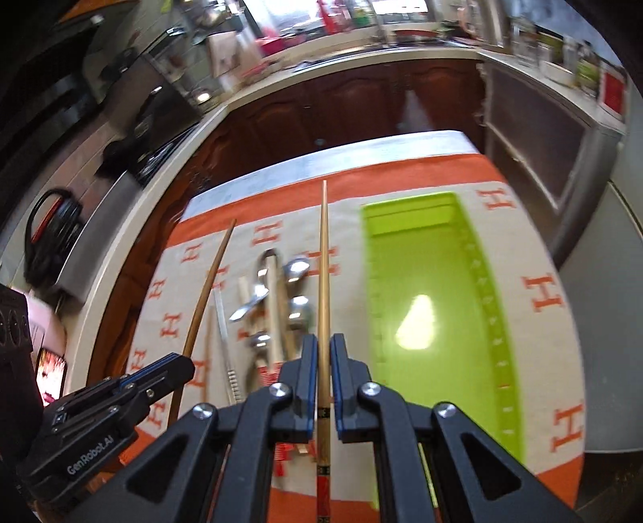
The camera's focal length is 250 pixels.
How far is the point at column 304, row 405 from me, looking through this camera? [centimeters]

About 7.6 cm.

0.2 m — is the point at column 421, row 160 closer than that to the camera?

no

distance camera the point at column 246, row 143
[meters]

Its depth is about 0.974 m.

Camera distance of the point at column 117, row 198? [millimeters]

I'd estimate 441 mm.

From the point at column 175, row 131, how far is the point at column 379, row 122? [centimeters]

They're about 86.9 cm apart.

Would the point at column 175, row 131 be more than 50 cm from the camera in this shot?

yes

